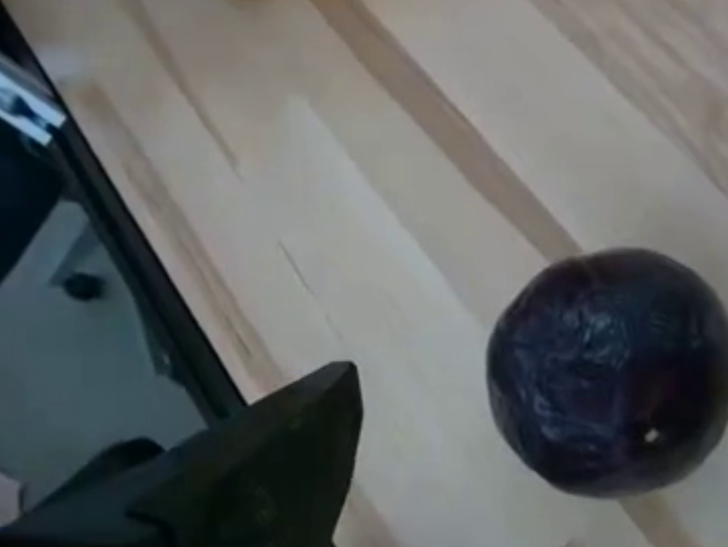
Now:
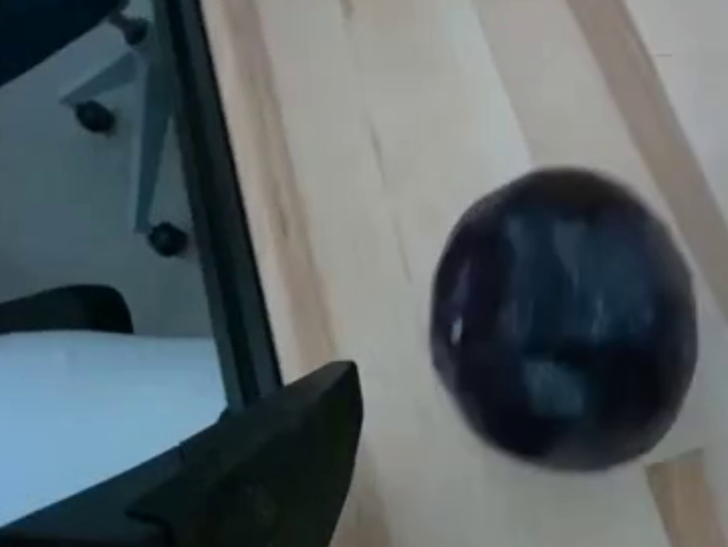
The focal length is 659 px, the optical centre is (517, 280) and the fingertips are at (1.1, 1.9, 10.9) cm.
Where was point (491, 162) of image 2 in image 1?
[390, 252]
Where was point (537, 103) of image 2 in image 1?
[404, 193]
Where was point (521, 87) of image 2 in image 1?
[387, 184]
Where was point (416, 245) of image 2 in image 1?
[352, 334]
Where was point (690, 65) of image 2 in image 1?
[504, 121]
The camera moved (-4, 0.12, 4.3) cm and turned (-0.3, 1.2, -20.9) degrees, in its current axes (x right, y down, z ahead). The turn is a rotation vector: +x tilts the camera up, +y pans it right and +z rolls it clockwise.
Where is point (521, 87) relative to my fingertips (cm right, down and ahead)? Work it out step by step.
Match in image 1: (387, 184)
Lens distortion: small
Corrected for the turn = (387, 184) rotated by (0.3, -1.2, 20.9) degrees = (416, 137)
Parallax in x = 416 - 521 = -105 px
Pixels from centre = 416 - 517 = -101 px
Depth = (focal length × move right - pixels from centre × move ahead) / parallax = (659 × (-4) - (-101) × 4.3) / (-105) = (-2636 - (-434.3)) / (-105) = -2201.7 / (-105) = 21.0 cm
Right of the camera = (x - centre x) × depth / focal length = (521 - 517) × 21.0 / 659 = 0.1 cm
Down from the camera = (y - centre y) × depth / focal length = (87 - 280) × 21.0 / 659 = -6.2 cm
Offset = (right, down, depth) - fingertips = (0.1, -6.2, 21.0) - (1.1, 1.9, 10.9) = (-1.0, -8.1, 10.1) cm
Would closing now pinch that exact spot? no
